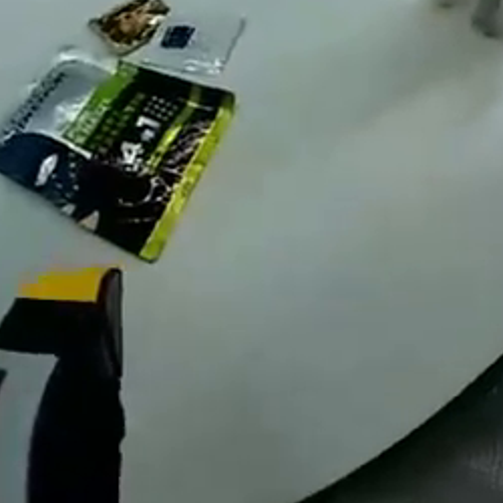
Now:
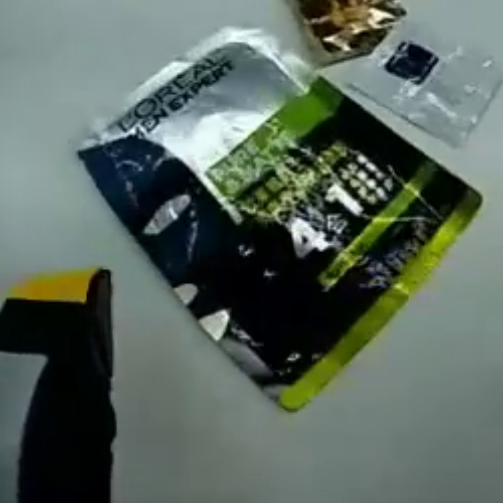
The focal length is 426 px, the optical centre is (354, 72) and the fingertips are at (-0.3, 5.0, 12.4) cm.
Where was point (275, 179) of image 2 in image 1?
[105, 125]
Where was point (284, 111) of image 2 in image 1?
[102, 88]
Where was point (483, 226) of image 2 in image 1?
[243, 112]
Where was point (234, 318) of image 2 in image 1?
[101, 214]
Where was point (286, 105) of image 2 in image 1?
[103, 84]
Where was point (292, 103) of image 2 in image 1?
[106, 82]
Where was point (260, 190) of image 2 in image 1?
[98, 134]
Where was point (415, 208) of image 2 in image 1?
[195, 114]
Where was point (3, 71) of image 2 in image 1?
out of view
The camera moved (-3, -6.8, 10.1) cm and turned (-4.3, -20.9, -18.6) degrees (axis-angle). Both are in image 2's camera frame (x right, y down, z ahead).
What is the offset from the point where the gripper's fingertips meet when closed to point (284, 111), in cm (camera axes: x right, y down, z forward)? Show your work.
Same point in image 1: (102, 88)
Lens distortion: too large to triangulate
Estimated depth ≈ 19.7 cm
Right of the camera = (x − centre x) × depth ÷ focal length = (284 − 354) × 19.7 ÷ 426 = -3.2 cm
Down from the camera = (y − centre y) × depth ÷ focal length = (111 − 72) × 19.7 ÷ 426 = 1.8 cm
Offset = (right, down, depth) − fingertips = (-3.2, 1.8, 19.7) − (-0.3, 5.0, 12.4) = (-2.9, -3.2, 7.3) cm
Between the fingers? no
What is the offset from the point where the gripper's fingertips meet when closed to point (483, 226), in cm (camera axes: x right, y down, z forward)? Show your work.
Same point in image 1: (243, 112)
Lens distortion: too large to triangulate
Estimated depth ≈ 16.8 cm
Right of the camera ≈ 5.5 cm
Down from the camera ≈ 6.6 cm
Offset = (right, down, depth) − fingertips = (5.5, 6.6, 16.8) − (-0.3, 5.0, 12.4) = (5.8, 1.6, 4.4) cm
Between the fingers? no
